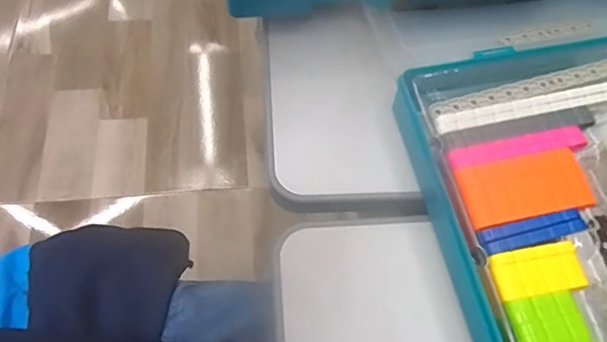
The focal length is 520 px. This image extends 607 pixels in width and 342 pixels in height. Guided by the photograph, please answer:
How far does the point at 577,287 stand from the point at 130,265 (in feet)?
1.20

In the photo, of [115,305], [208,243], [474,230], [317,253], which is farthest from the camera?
[208,243]

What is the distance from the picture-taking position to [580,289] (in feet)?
0.94

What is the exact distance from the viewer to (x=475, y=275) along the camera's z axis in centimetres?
29.1

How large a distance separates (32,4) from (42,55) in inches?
7.09

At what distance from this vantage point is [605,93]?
33.8cm

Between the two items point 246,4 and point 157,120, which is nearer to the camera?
point 246,4

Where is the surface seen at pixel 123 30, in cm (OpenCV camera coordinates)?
(-40.4, -31.6, 112.9)

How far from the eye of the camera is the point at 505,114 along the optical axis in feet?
1.08

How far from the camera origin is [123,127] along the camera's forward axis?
1.03 metres

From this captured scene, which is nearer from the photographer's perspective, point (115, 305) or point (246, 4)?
point (246, 4)

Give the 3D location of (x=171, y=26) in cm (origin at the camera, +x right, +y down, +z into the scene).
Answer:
(-29.7, -32.5, 113.1)

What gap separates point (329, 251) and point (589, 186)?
0.519 feet

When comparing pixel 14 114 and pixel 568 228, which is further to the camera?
pixel 14 114

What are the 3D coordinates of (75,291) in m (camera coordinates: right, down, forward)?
(-0.193, 0.100, 0.444)

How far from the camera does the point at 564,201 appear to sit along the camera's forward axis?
308mm

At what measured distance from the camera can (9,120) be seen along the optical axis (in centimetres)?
102.9

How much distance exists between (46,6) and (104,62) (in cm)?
25.4

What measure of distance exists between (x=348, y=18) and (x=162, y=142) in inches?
28.41

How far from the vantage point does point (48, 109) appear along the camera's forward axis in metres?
1.02

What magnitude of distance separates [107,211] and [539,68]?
2.694ft

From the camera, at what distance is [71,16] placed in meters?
1.13

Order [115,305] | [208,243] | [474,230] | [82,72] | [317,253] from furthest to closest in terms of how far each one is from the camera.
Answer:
[82,72]
[208,243]
[115,305]
[317,253]
[474,230]
